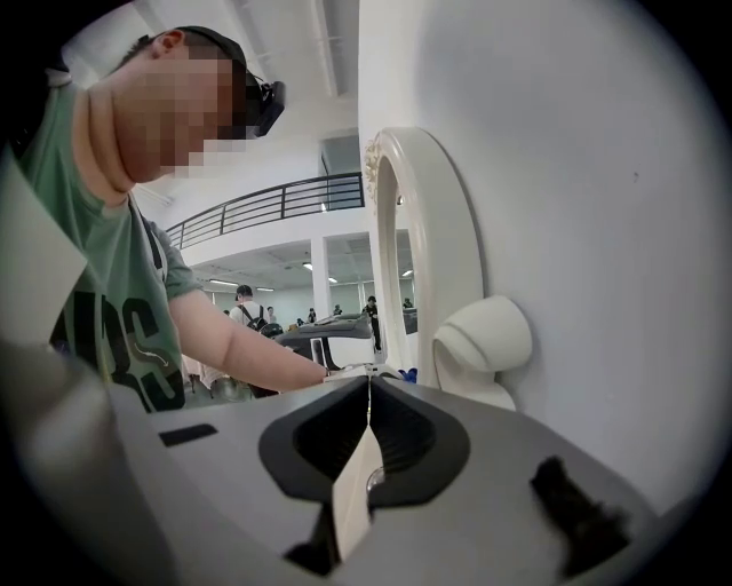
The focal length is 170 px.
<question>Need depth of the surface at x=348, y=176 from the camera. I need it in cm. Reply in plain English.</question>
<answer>From the viewpoint of this photo, the surface at x=348, y=176 is 286.9 centimetres away.</answer>
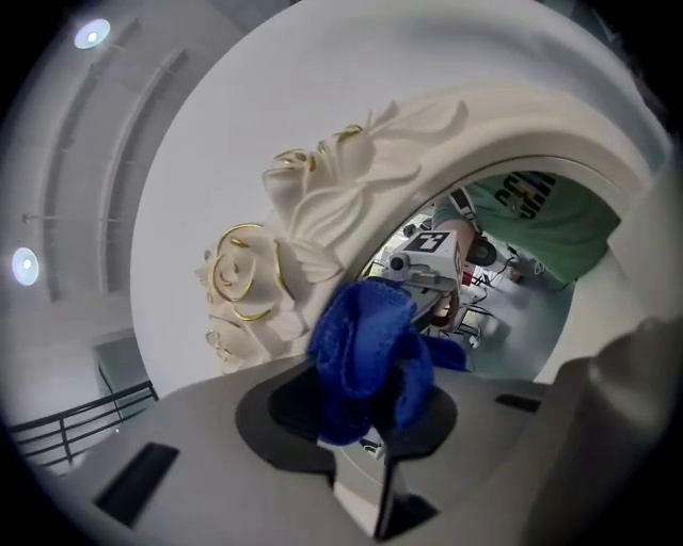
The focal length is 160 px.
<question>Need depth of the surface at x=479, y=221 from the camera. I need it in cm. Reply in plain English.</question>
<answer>From the viewpoint of this photo, the surface at x=479, y=221 is 41.7 centimetres away.</answer>
